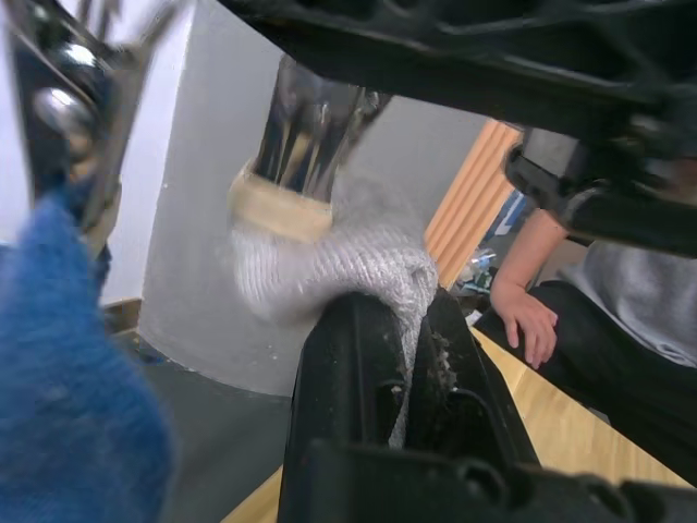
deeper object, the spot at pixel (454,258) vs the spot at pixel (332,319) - the spot at pixel (454,258)
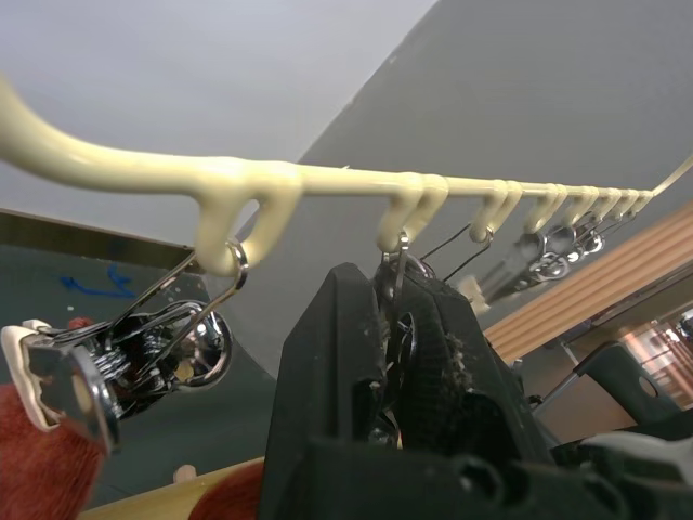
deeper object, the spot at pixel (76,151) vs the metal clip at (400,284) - the metal clip at (400,284)
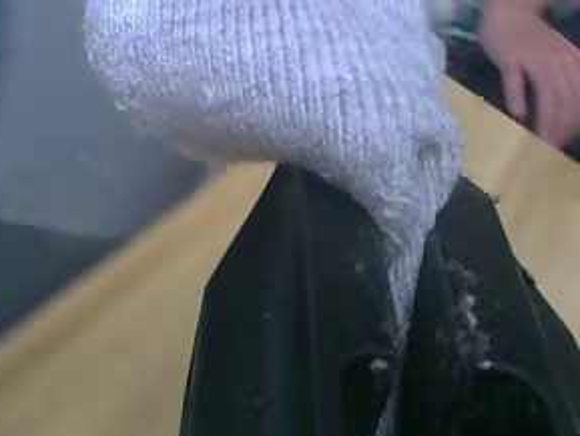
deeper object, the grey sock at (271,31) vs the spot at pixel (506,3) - the spot at pixel (506,3)
